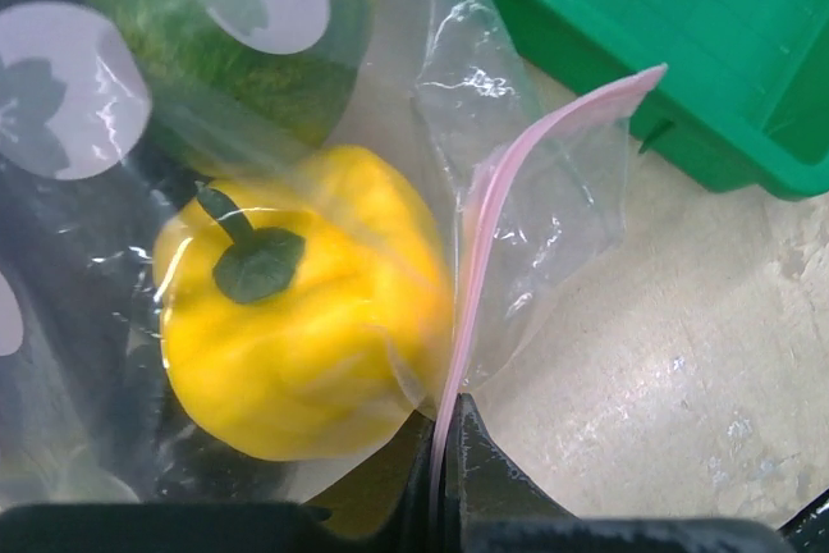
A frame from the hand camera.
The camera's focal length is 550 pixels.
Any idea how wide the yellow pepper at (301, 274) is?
0.061 m
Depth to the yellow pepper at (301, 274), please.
0.116 m
